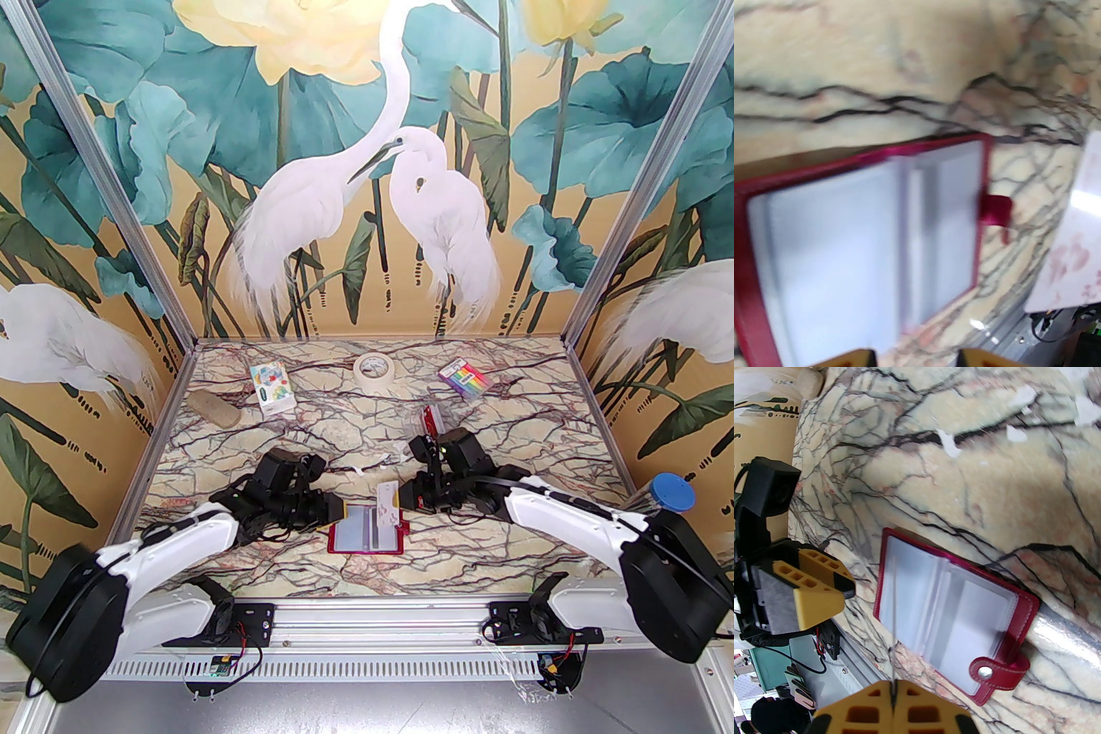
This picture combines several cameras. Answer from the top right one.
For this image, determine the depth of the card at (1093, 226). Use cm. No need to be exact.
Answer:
About 13 cm
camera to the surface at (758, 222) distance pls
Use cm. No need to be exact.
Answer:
About 10 cm
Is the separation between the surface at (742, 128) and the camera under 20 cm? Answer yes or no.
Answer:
Yes
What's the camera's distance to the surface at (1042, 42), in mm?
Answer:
About 243 mm
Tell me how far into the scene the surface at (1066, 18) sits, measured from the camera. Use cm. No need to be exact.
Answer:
About 28 cm
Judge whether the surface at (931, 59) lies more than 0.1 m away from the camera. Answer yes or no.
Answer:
Yes
